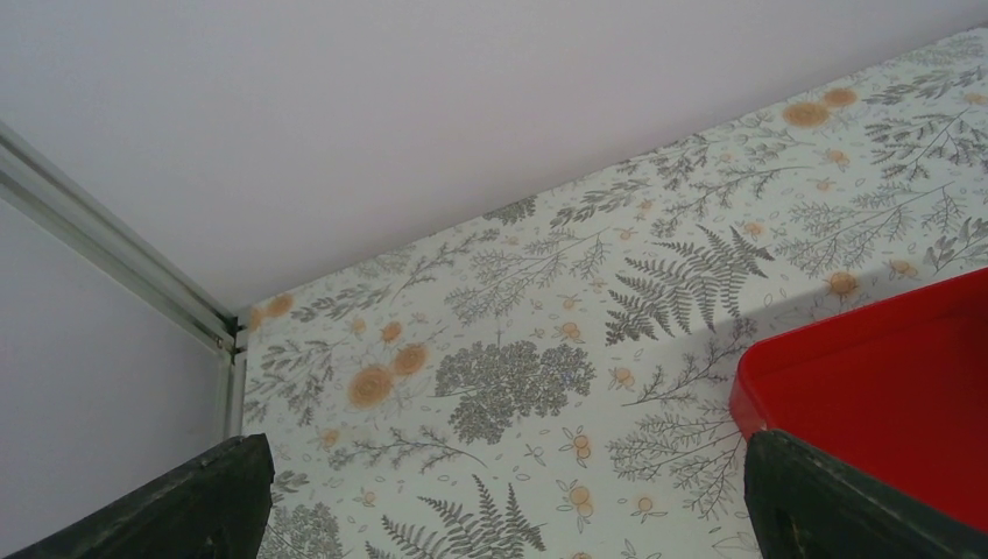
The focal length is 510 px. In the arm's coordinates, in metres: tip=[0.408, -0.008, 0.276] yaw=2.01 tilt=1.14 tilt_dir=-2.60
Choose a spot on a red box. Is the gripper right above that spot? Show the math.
Red box: at (869, 381)
Going straight down, the gripper lands: below the image
Offset right in the image ≈ 0.187 m
Offset up in the image ≈ 0.125 m
Image right, in the arm's axes = (cos(yaw), sin(yaw)) = (cos(2.01), sin(2.01)) = (-0.425, 0.905)
Image up, in the arm's axes = (-sin(yaw), cos(yaw)) = (-0.905, -0.425)
Move = offset right × image right + offset up × image up = 0.187 × (-0.425, 0.905) + 0.125 × (-0.905, -0.425) = (-0.193, 0.116) m
Target = tip + move = (0.408, -0.008) + (-0.193, 0.116) = (0.215, 0.108) m
Distance to move = √((-0.193)² + 0.116²) = 0.225 m
Lined up (within 0.02 m)? 0.225 ≥ 0.02, so no
